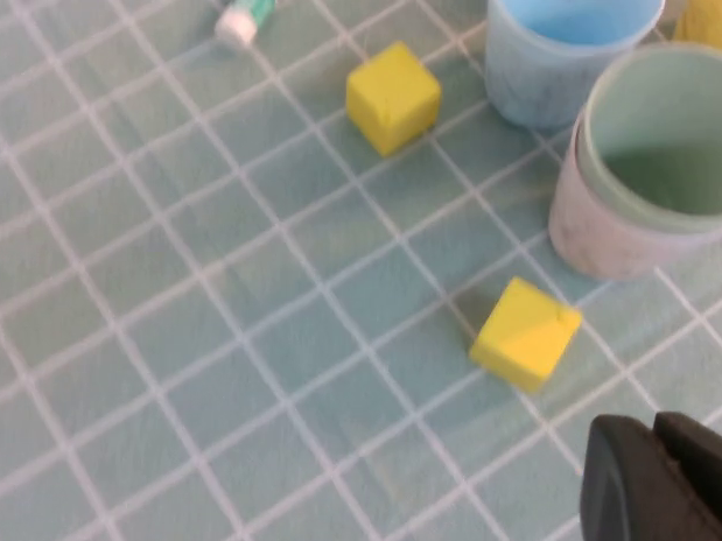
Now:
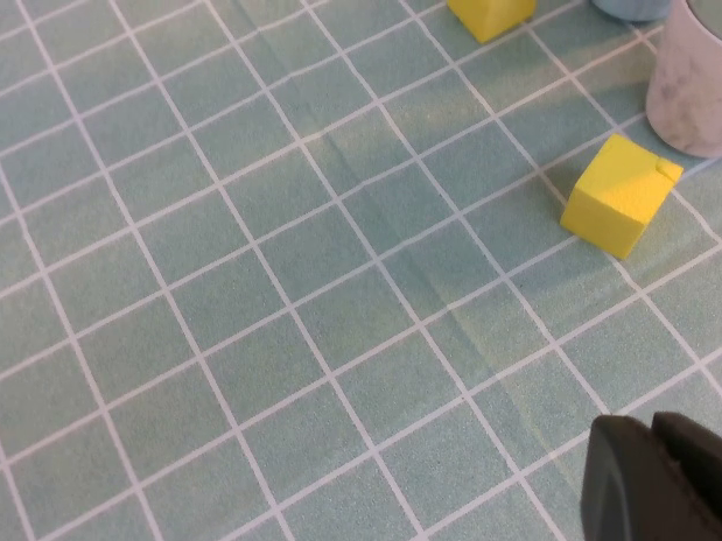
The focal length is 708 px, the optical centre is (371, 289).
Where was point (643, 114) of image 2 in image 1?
[546, 233]
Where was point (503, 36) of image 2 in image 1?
[405, 147]
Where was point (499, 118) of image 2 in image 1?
[405, 239]
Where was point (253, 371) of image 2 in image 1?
[162, 538]
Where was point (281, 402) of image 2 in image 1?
out of view
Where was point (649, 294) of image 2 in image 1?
[554, 428]
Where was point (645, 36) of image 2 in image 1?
[549, 143]
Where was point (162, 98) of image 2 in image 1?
[48, 229]
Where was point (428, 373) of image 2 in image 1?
[342, 527]
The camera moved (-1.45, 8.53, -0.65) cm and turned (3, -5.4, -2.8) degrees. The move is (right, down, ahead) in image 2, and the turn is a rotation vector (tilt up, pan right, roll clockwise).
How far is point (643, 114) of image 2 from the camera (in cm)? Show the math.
In image 1: (546, 233)
Lens distortion: small
Without the rotation = (546, 233) rotated by (-3, 5.4, 2.8) degrees = (620, 280)
Parallax in y = 280 − 114 = 166 px
Pixels from centre = 280 − 289 = -9 px
Depth = (focal length × move down − pixels from centre × move ahead) ÷ parallax = (708 × 8.53 − (-9) × (-0.65)) ÷ 166 = (6039.24 − 5.85) ÷ 166 = 6033.39 ÷ 166 = 36.3 cm
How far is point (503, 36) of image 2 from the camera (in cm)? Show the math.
In image 1: (405, 147)
Lens distortion: small
Without the rotation = (405, 147) rotated by (-3, 5.4, 2.8) degrees = (478, 188)
Parallax in y = 188 − 36 = 152 px
Pixels from centre = 188 − 289 = -101 px
Depth = (focal length × move down − pixels from centre × move ahead) ÷ parallax = (708 × 8.53 − (-101) × (-0.65)) ÷ 152 = (6039.24 − 65.65) ÷ 152 = 5973.59 ÷ 152 = 39.3 cm
